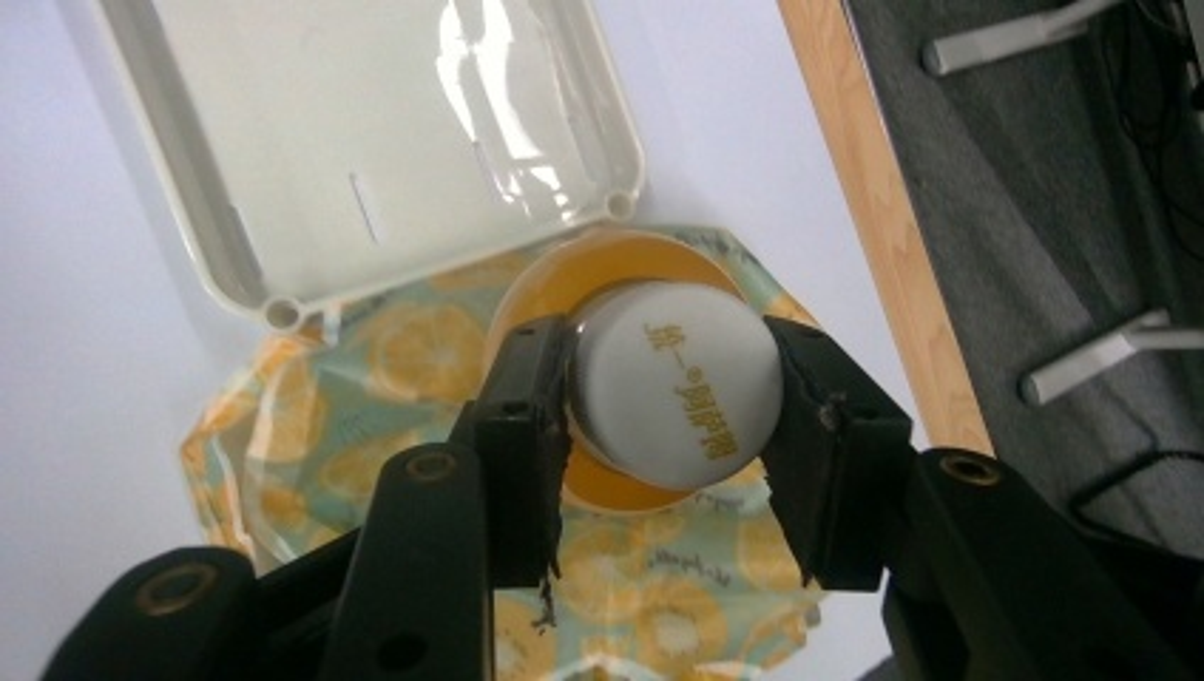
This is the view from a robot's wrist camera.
> the white cap how wide
Approximately 0.03 m.
> What depth would a depth sensor at the camera report for the white tray?
Approximately 0.30 m.
